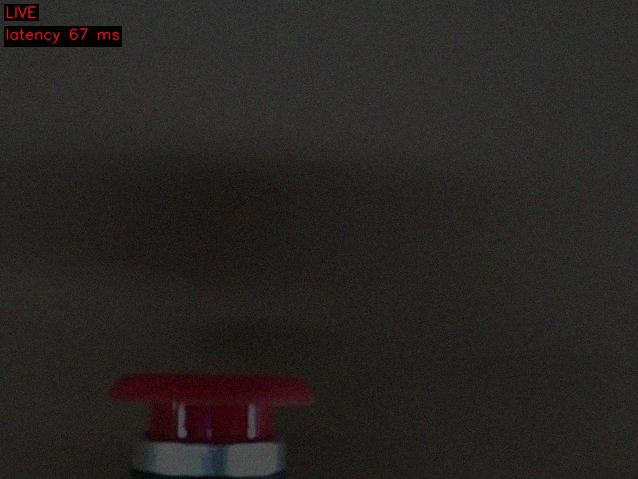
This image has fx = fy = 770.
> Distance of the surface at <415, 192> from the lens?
0.21 metres
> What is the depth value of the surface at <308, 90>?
0.21 metres
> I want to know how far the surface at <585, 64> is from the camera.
0.21 metres
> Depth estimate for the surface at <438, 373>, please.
0.22 metres
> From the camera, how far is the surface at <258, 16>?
0.20 metres
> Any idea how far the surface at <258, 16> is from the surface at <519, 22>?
0.07 metres
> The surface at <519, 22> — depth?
0.21 metres
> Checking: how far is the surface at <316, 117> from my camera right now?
0.21 metres
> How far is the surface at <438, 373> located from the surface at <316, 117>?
0.08 metres
